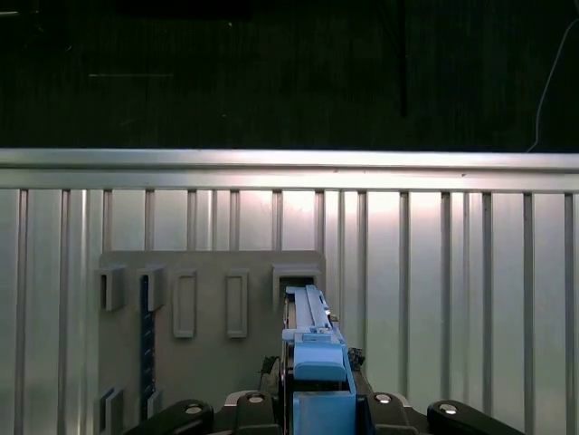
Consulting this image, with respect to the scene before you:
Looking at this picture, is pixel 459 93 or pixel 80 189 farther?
pixel 459 93

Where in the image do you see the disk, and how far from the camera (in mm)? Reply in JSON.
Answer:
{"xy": [312, 348], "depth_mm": 141}

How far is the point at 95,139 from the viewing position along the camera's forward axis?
1123mm

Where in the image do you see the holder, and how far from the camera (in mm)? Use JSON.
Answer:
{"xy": [209, 317], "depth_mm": 321}

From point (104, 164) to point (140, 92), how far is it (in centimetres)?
92.0

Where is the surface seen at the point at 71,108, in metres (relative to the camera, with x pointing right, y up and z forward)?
(-0.685, 0.361, 1.123)

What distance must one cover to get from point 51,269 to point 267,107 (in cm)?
91.5

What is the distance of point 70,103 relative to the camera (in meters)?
1.12

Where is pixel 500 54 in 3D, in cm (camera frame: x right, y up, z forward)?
(70.9, 55.9, 118.3)

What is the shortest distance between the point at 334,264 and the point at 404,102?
0.98 meters

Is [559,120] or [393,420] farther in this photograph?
[559,120]

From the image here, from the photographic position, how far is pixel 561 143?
118.0 cm

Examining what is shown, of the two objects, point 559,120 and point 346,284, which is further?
point 559,120

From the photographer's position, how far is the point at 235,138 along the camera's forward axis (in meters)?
1.13

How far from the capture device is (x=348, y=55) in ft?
3.76

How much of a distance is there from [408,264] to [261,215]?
5.69 inches

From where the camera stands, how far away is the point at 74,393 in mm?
326

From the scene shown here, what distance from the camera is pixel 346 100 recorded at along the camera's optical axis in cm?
114.3

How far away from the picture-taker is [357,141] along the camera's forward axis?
1142mm
